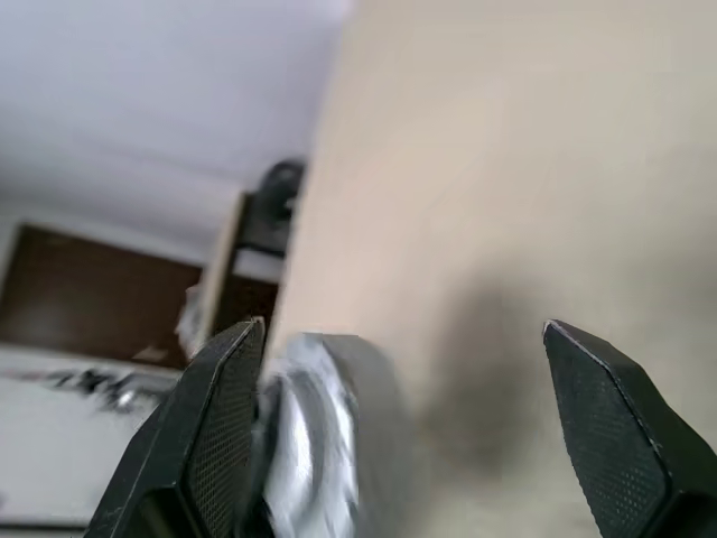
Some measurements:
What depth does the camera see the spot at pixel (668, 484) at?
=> Looks like 6.1 cm.
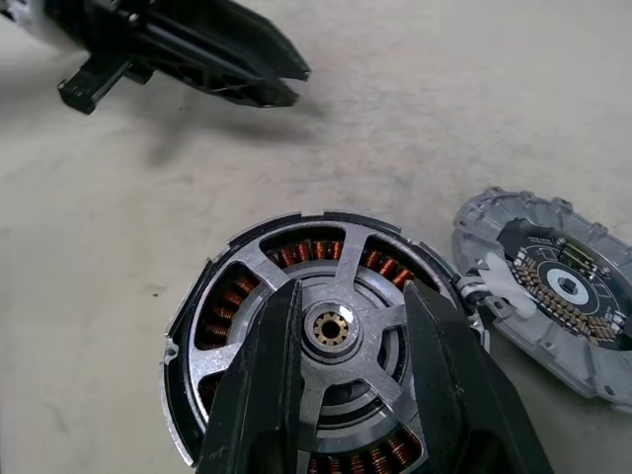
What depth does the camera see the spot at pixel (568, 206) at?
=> Looks like 14.4 cm.
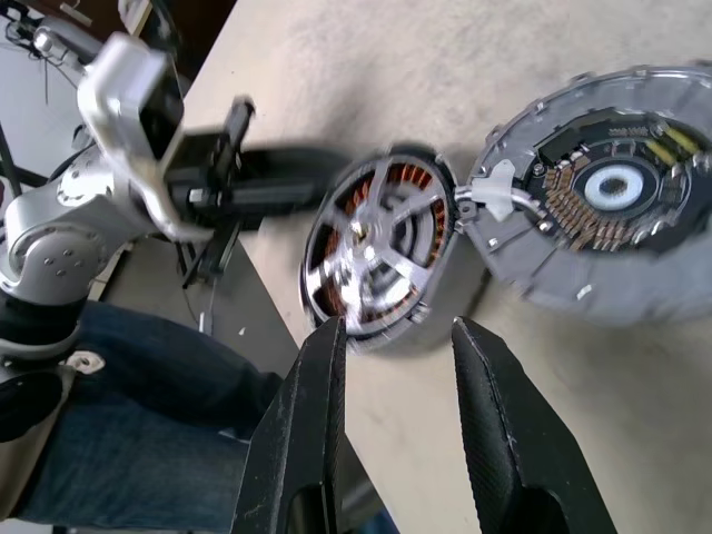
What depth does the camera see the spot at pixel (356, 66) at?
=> Looks like 30.3 cm.
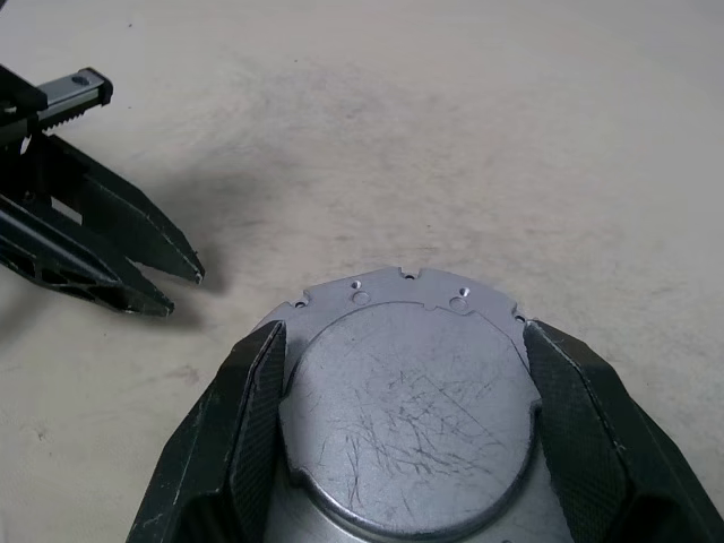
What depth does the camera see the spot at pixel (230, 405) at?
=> Looks like 7.4 cm.
